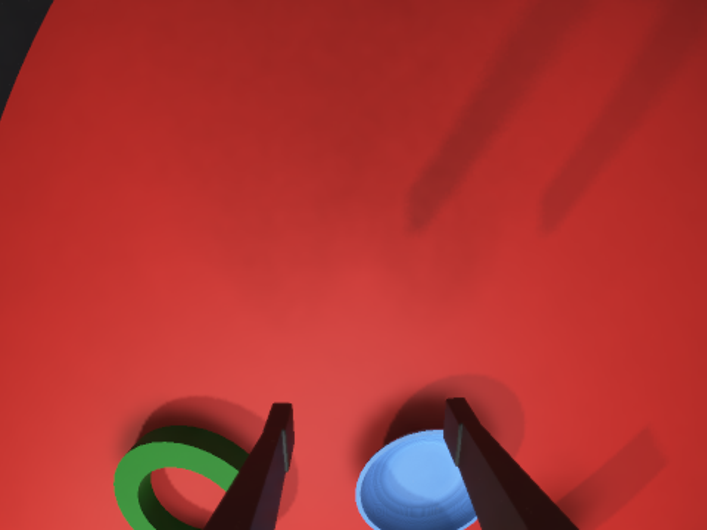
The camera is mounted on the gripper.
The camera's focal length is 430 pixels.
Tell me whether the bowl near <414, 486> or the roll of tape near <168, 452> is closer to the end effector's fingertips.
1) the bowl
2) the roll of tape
1
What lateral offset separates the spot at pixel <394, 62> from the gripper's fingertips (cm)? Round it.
right 2 centimeters
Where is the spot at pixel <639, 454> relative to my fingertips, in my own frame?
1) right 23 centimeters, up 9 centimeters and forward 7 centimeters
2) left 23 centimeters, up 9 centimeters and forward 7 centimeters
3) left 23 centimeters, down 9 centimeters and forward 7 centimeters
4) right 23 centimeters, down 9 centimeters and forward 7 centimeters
4
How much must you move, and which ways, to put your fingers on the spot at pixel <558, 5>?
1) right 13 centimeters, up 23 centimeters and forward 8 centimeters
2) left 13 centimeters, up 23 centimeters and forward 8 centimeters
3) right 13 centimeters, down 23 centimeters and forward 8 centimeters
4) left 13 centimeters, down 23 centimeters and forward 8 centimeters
1
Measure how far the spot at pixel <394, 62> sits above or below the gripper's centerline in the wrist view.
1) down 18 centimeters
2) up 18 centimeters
2
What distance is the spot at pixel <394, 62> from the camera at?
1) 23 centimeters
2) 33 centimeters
1
